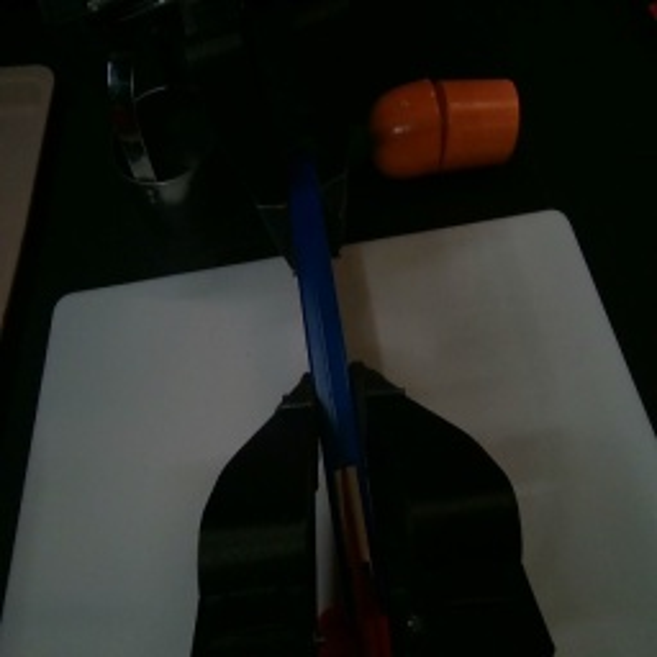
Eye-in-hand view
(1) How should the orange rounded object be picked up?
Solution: Grip it across its sides, since its rounded shape could roll.
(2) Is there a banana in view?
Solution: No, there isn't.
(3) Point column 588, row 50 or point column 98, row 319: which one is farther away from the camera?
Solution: point column 588, row 50
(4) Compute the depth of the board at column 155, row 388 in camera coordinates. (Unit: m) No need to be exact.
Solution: 0.16 metres
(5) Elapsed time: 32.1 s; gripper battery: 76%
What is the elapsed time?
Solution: 32.1 s
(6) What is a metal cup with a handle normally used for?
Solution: Holding liquids or small items.
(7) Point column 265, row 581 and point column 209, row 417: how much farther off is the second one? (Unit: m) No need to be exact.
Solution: 0.09 metres
